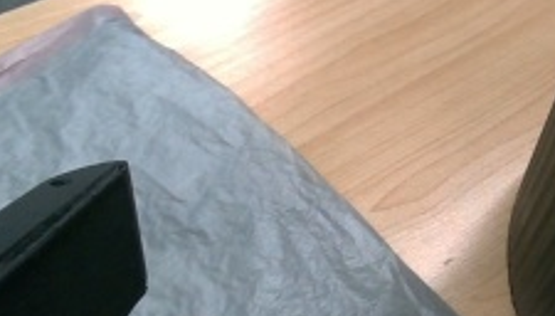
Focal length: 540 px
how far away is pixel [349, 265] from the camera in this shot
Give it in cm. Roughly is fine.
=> 21
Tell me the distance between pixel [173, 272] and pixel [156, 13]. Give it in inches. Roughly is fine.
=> 6
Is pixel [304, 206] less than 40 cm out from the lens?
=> Yep.
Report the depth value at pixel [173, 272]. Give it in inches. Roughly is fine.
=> 9
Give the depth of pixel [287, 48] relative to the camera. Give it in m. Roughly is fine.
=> 0.29
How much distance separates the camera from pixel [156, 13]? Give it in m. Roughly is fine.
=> 0.31
